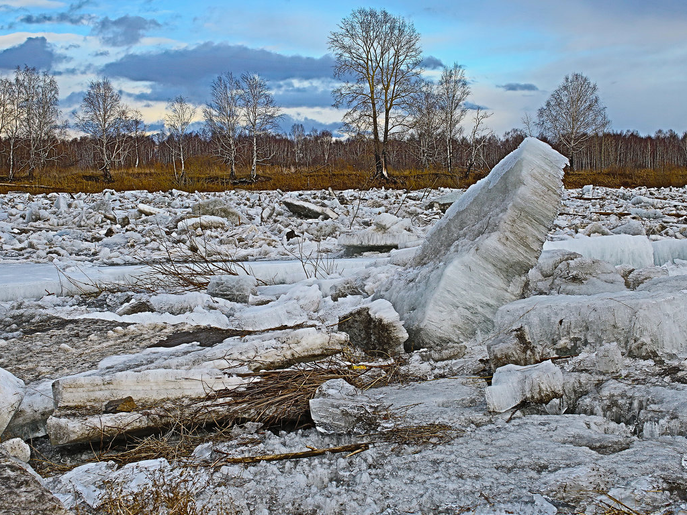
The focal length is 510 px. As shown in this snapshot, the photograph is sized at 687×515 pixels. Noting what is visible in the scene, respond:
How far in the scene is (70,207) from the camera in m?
11.0

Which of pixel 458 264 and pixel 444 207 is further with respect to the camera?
pixel 444 207

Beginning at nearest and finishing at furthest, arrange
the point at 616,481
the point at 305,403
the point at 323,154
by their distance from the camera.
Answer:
1. the point at 616,481
2. the point at 305,403
3. the point at 323,154

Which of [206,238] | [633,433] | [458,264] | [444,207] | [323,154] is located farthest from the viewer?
[323,154]

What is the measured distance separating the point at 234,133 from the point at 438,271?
2780cm

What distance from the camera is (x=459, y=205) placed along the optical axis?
3.50 meters

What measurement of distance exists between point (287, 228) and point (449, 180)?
16534 millimetres

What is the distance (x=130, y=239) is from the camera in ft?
24.0

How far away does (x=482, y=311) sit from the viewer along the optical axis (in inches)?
108

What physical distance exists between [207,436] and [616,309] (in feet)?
6.08

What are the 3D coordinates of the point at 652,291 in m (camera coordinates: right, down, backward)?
(1.57, 0.17, -2.60)

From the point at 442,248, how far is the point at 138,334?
2080 mm

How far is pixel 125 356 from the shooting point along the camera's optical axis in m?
2.83

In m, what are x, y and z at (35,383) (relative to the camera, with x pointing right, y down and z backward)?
(-1.54, 0.63, -2.51)

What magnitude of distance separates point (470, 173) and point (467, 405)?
92.3 ft

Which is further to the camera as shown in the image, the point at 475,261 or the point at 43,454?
the point at 475,261

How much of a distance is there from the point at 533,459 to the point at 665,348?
1112 millimetres

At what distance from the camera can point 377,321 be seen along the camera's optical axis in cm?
274

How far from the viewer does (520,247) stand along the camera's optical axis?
2872mm

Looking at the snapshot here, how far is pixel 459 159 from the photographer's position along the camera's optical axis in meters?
46.9

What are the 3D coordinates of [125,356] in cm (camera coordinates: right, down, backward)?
(-123, 56, -283)

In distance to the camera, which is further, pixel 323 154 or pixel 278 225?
pixel 323 154

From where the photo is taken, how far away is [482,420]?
6.16 feet
